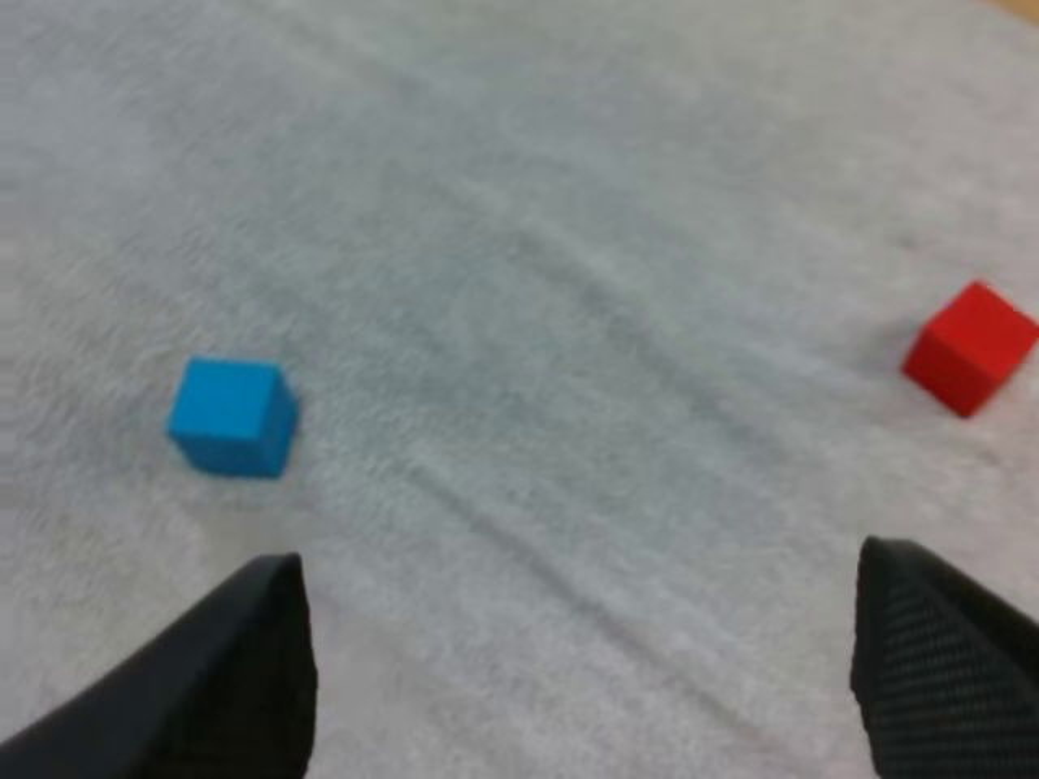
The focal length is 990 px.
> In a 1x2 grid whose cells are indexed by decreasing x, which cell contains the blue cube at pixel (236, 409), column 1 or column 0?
Column 1
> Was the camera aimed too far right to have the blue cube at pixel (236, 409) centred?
Yes
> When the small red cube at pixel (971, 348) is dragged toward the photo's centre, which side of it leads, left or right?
Left
